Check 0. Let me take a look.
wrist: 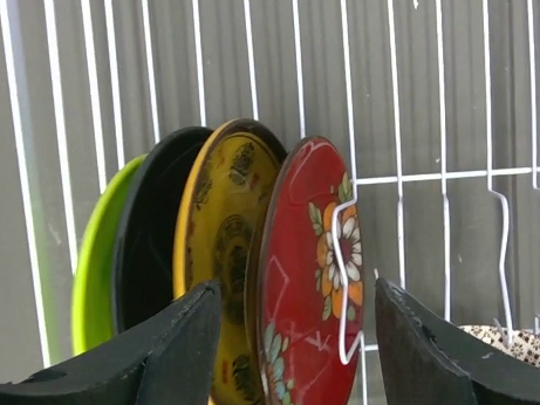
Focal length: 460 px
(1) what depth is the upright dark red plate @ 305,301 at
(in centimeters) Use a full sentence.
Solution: The camera is 23.5 centimetres from the upright dark red plate @ 305,301.
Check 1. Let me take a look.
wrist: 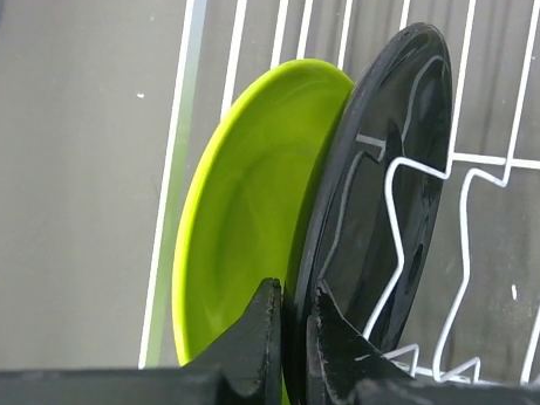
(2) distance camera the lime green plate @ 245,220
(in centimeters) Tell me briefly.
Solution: 15.4 centimetres, roughly.
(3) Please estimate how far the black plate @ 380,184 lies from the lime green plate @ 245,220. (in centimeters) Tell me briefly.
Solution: I get 5.2 centimetres.
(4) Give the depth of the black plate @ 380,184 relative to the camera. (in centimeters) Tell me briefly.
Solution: I'd say 16.6 centimetres.
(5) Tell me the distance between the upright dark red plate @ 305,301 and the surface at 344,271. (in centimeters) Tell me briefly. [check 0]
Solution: I'd say 6.6 centimetres.
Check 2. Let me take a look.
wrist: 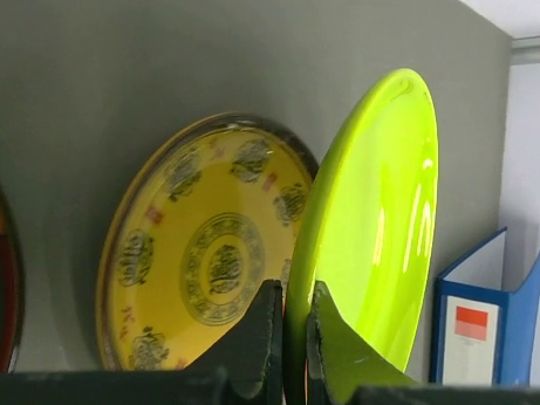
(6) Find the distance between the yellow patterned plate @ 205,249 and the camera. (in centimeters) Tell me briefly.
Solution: Its depth is about 20.9 centimetres.
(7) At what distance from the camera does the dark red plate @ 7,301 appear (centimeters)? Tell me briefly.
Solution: Around 13.1 centimetres.
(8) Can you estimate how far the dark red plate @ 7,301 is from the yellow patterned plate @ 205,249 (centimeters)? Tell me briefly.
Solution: I get 9.1 centimetres.
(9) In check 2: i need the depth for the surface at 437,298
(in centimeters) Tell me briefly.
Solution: It's roughly 45.0 centimetres from the lens.
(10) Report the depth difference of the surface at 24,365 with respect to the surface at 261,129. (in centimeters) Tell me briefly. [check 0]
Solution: The surface at 24,365 sits 6.9 centimetres further back.
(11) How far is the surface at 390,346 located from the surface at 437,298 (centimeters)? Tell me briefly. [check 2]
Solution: Around 25.7 centimetres.
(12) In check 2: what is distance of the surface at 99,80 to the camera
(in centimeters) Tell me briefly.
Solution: I'd say 16.9 centimetres.
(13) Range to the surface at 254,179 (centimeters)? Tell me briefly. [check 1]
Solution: Its depth is about 15.5 centimetres.
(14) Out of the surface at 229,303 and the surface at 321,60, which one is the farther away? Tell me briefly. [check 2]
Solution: The surface at 321,60, by depth.
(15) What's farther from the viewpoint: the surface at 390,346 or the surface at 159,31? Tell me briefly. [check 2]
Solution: The surface at 390,346 is further away.
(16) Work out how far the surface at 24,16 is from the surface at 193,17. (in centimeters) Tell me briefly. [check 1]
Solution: Just about 12.9 centimetres.
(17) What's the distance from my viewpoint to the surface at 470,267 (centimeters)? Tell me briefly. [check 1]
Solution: The camera is 23.9 centimetres from the surface at 470,267.
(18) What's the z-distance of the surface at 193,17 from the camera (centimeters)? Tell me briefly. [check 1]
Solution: I'd estimate 29.3 centimetres.
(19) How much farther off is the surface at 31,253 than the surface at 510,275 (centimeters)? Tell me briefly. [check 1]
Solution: My estimate is 8.8 centimetres.
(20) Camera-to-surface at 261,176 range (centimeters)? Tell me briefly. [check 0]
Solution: Depth: 24.8 centimetres.
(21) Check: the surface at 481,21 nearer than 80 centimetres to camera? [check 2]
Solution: Yes
